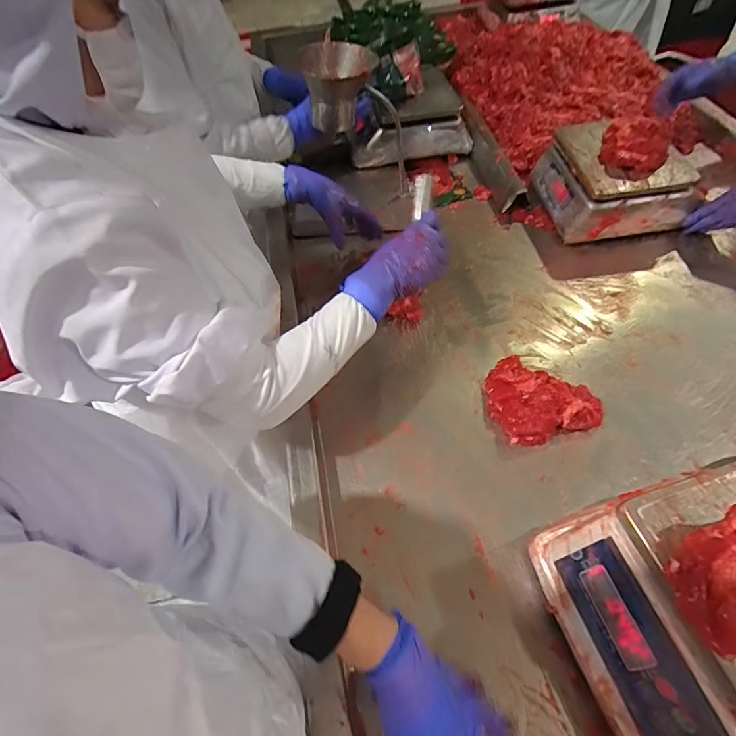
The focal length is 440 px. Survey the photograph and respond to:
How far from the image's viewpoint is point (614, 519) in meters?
0.432

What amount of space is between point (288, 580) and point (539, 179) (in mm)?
875

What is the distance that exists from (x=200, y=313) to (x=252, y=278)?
0.148 metres

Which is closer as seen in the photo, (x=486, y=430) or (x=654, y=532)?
(x=654, y=532)

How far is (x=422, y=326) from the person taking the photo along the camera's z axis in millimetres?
739

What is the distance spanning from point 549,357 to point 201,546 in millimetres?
572

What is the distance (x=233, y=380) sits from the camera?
0.429 metres

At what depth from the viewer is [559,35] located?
109.6cm

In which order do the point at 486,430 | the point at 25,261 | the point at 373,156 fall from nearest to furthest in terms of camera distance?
the point at 25,261 → the point at 486,430 → the point at 373,156

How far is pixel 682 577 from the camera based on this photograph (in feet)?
1.193

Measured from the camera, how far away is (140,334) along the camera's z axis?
0.390 metres

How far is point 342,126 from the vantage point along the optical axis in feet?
2.646

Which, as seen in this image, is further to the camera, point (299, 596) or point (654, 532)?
point (654, 532)

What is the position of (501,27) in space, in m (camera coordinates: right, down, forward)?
(0.364, -0.931, 1.209)

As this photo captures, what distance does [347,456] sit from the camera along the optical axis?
0.607 m

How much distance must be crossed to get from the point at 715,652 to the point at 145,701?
0.405m

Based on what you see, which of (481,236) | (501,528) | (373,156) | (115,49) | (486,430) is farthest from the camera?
(373,156)

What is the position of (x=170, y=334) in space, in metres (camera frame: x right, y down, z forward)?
(-0.179, -0.030, 0.401)

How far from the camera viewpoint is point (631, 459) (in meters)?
0.600

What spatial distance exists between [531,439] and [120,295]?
514mm

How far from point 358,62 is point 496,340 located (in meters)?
0.555

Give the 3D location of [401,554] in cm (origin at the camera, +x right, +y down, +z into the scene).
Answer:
(4.0, 22.5, 53.4)
